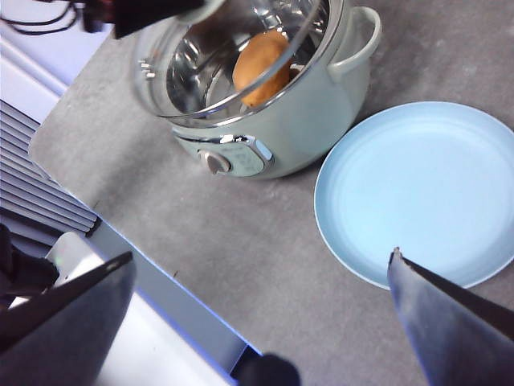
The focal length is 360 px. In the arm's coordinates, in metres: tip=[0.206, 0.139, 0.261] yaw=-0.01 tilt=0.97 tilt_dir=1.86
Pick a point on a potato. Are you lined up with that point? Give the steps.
Potato: at (267, 46)
Spot straight below the gripper: (368, 352)
Error right in the image ~ -0.053 m
Error up in the image ~ 0.310 m
Image right, in the arm's axes = (cos(yaw), sin(yaw)) = (cos(-0.01), sin(-0.01)) = (1.000, -0.010)
Image up, in the arm's axes = (-sin(yaw), cos(yaw)) = (0.010, 1.000)
Move = error right * image right + error up * image up = -0.053 * (1.000, -0.010) + 0.310 * (0.010, 1.000) = (-0.050, 0.311) m
Target = tip + move = (0.206, 0.139) + (-0.050, 0.311) = (0.156, 0.450) m
Distance to move = sqrt((-0.050)**2 + 0.311**2) = 0.315 m
Lined up (within 0.02 m)? 0.315 >= 0.02, so no
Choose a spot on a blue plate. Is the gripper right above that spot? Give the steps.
Blue plate: at (418, 178)
Spot straight below the gripper: (368, 352)
Error right in the image ~ 0.076 m
Error up in the image ~ 0.160 m
Image right, in the arm's axes = (cos(yaw), sin(yaw)) = (cos(-0.01), sin(-0.01)) = (1.000, -0.010)
Image up, in the arm's axes = (-sin(yaw), cos(yaw)) = (0.010, 1.000)
Move = error right * image right + error up * image up = 0.076 * (1.000, -0.010) + 0.160 * (0.010, 1.000) = (0.078, 0.159) m
Target = tip + move = (0.206, 0.139) + (0.078, 0.159) = (0.284, 0.298) m
Distance to move = sqrt(0.078**2 + 0.159**2) = 0.177 m
Lined up (within 0.02 m)? 0.177 >= 0.02, so no
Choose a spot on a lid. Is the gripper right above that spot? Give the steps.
Lid: at (185, 60)
Spot straight below the gripper: (368, 352)
Error right in the image ~ -0.163 m
Error up in the image ~ 0.333 m
Image right, in the arm's axes = (cos(yaw), sin(yaw)) = (cos(-0.01), sin(-0.01)) = (1.000, -0.010)
Image up, in the arm's axes = (-sin(yaw), cos(yaw)) = (0.010, 1.000)
Move = error right * image right + error up * image up = -0.163 * (1.000, -0.010) + 0.333 * (0.010, 1.000) = (-0.160, 0.335) m
Target = tip + move = (0.206, 0.139) + (-0.160, 0.335) = (0.046, 0.474) m
Distance to move = sqrt((-0.160)**2 + 0.335**2) = 0.371 m
Lined up (within 0.02 m)? 0.371 >= 0.02, so no
